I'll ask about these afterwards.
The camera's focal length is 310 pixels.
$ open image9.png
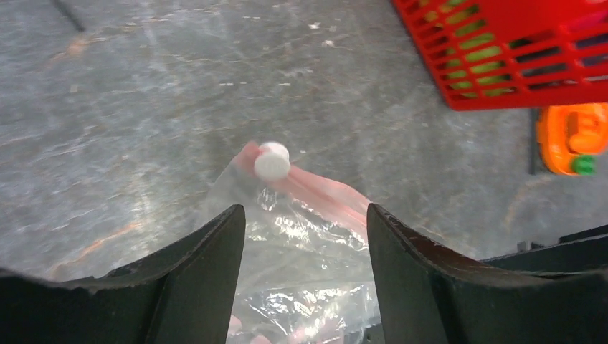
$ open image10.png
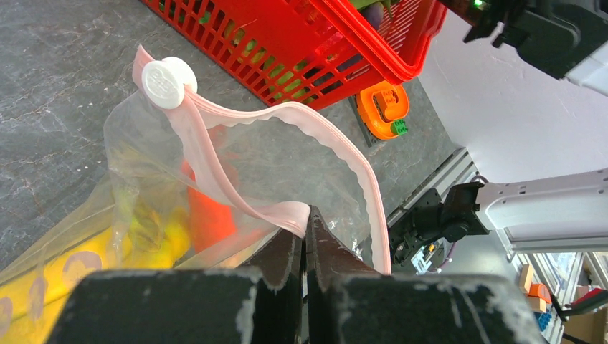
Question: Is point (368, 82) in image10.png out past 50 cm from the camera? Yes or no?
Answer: no

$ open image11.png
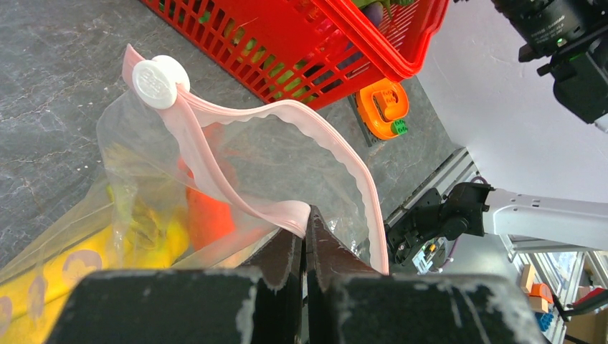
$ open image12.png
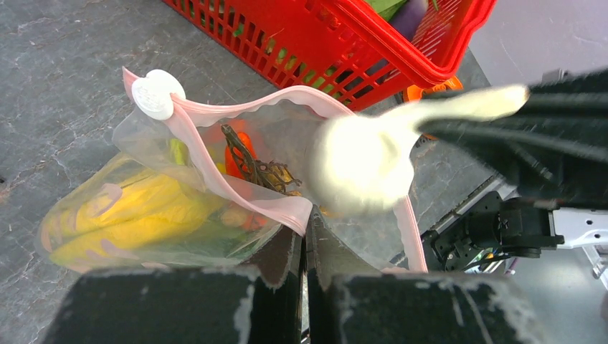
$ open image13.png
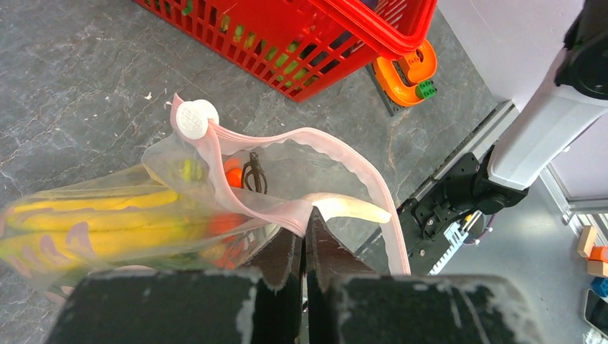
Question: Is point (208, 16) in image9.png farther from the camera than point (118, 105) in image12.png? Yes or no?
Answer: no

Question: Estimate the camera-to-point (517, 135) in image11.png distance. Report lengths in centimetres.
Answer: approx. 70.9 cm

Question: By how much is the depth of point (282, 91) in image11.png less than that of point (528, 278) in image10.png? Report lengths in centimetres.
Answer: 35.8 cm

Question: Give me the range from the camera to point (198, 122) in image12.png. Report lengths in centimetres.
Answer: approx. 12.6 cm

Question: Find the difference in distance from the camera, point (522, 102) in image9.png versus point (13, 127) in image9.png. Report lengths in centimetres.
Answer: approx. 4.8 cm

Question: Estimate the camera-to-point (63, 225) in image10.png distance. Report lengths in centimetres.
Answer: approx. 32.0 cm

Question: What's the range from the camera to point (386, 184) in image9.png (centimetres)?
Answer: approx. 38.0 cm

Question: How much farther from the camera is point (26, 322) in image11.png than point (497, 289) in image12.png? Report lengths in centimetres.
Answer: 24.0 cm

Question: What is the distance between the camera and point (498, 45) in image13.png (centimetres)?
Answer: approx. 65.3 cm

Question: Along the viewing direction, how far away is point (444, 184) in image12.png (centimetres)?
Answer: approx. 57.1 cm

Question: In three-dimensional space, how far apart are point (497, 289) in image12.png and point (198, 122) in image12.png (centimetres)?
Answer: approx. 11.9 cm

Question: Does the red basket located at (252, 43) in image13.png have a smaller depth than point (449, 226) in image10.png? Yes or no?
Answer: yes

